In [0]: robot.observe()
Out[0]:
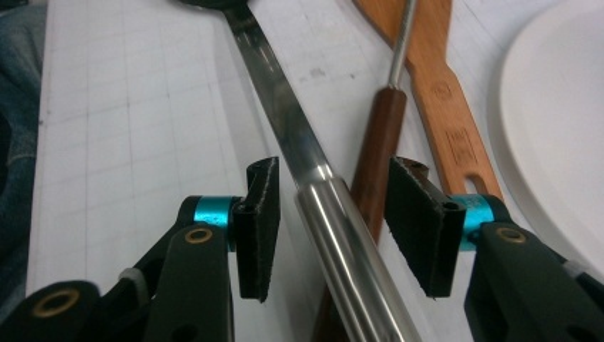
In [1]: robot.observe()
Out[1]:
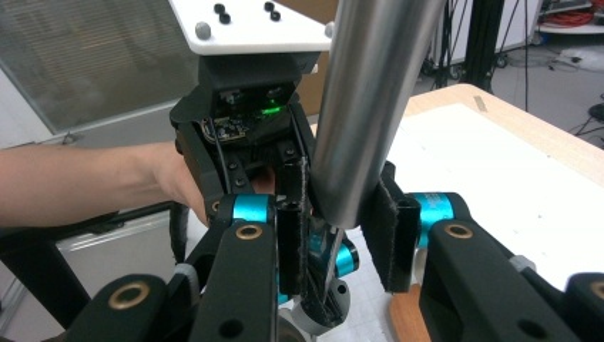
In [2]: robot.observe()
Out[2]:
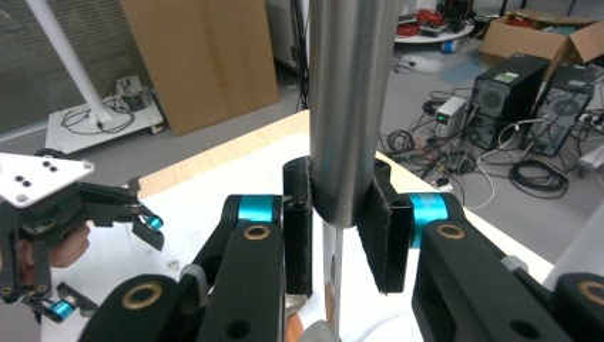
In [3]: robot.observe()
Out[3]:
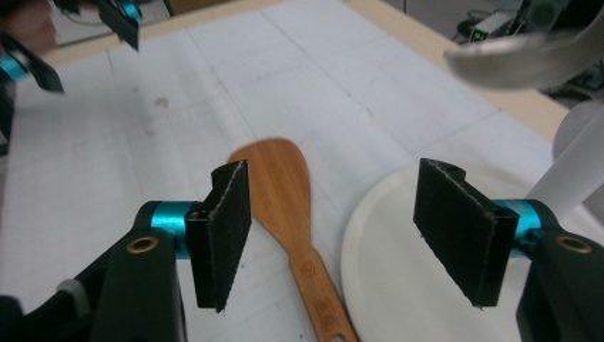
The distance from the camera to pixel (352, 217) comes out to twenty-six centimetres.
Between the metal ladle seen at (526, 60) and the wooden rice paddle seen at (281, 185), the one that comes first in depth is the metal ladle.
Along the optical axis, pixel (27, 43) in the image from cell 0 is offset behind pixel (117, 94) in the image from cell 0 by nine centimetres.
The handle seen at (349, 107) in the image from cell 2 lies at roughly seven centimetres from the camera.
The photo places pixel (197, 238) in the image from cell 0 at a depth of seven centimetres.
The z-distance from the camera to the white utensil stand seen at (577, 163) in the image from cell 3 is thirteen centimetres.
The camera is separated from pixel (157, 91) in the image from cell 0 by eighteen centimetres.
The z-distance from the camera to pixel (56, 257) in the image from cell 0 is fifteen centimetres.
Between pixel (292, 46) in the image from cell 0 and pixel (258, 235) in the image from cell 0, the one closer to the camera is pixel (258, 235) in the image from cell 0.
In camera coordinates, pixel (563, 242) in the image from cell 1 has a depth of thirty-two centimetres.
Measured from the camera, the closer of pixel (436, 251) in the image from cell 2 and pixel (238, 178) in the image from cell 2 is pixel (436, 251) in the image from cell 2.
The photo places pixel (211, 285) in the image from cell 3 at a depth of seven centimetres.
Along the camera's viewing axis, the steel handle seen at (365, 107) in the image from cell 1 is seven centimetres out.
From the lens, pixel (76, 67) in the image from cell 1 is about two hundred twenty-two centimetres away.
